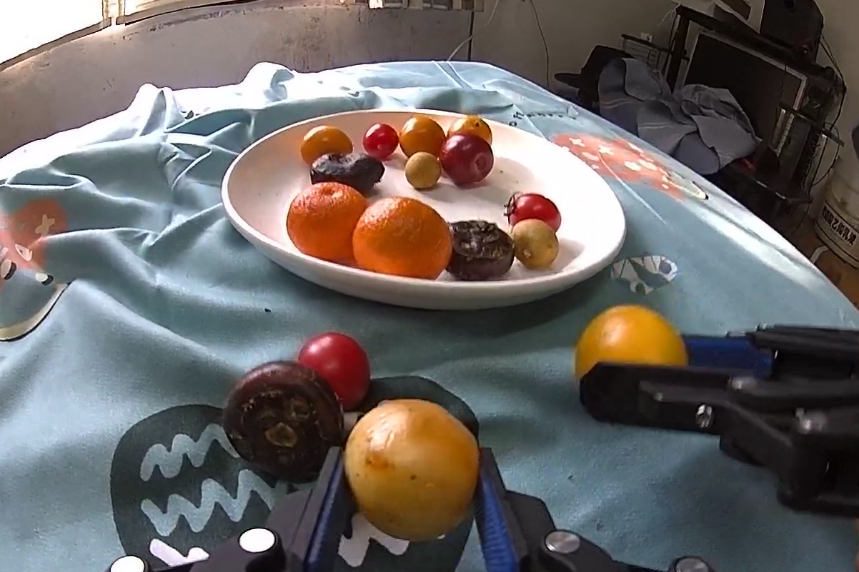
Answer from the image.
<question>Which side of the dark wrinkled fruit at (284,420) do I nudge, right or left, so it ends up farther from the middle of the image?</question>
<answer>Right.</answer>
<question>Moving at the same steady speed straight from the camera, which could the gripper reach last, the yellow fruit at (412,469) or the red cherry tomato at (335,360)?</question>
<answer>The red cherry tomato.</answer>
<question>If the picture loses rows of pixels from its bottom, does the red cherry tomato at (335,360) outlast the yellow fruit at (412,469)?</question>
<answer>Yes.</answer>
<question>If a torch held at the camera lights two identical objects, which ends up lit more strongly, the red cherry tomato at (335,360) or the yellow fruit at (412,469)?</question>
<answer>The yellow fruit.</answer>
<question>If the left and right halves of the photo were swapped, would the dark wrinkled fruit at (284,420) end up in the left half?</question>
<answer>No.</answer>
